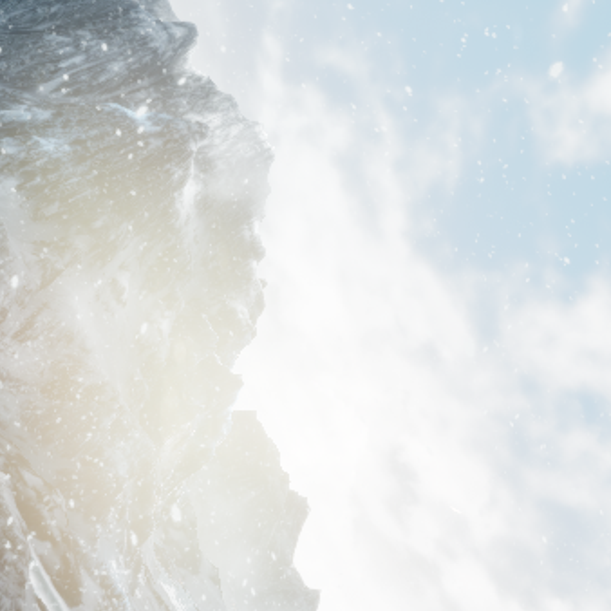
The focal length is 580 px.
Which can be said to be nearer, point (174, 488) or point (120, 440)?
point (120, 440)

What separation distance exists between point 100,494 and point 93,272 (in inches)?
654

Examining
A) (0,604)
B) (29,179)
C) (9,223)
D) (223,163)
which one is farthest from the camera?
(223,163)

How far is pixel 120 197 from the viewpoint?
123 feet

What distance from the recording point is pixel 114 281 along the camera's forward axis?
38.3m

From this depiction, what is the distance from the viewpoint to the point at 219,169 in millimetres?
52049

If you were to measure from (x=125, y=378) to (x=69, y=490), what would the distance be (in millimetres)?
14889

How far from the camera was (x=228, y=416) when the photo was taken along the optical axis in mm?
49595

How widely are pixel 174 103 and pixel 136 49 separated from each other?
472 cm

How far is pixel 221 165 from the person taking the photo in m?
52.6

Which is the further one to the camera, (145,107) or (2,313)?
(145,107)

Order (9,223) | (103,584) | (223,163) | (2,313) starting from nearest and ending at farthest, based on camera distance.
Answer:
(103,584) < (2,313) < (9,223) < (223,163)

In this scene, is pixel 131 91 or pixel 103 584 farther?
pixel 131 91

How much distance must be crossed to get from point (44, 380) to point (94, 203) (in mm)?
13472

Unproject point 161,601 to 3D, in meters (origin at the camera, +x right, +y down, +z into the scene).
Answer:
(-9.37, 19.18, 34.18)

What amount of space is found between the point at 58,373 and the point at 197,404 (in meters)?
19.4

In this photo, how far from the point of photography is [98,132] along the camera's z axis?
3691cm

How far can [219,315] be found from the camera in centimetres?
5114

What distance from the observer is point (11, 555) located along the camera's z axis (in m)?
12.0

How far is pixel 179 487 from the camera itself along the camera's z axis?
156 ft

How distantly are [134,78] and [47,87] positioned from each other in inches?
316

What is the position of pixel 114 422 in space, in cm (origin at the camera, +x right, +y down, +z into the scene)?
(-977, 598, 2819)

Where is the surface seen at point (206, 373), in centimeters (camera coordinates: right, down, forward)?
(-828, 580, 4714)
